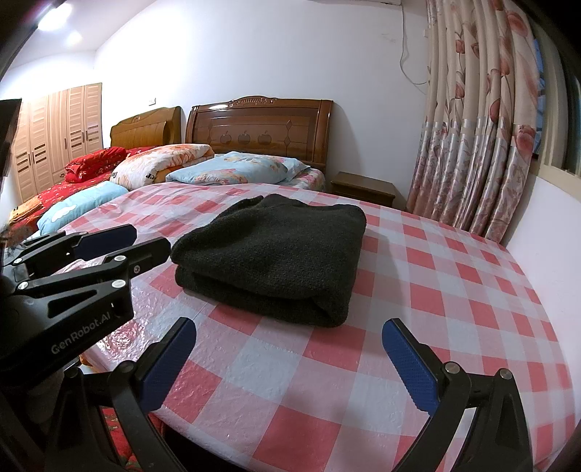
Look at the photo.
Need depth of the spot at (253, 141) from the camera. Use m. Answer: 1.83
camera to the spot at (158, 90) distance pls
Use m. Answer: 1.95
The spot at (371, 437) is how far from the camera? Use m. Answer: 0.13
